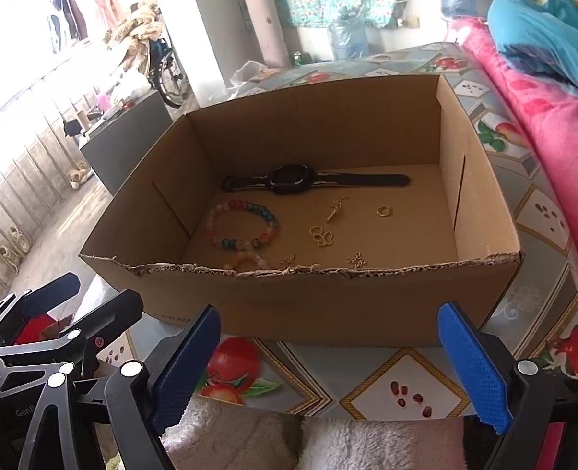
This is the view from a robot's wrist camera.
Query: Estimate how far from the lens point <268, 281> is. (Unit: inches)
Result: Roughly 5.6 in
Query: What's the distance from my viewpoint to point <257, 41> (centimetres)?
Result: Roughly 185.3 cm
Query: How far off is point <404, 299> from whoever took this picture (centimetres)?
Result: Roughly 13.6 cm
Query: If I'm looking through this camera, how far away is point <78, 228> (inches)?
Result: Roughly 59.6 in
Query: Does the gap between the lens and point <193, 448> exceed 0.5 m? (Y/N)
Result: N
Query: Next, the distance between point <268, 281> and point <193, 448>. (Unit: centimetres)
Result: Roughly 20.1 cm
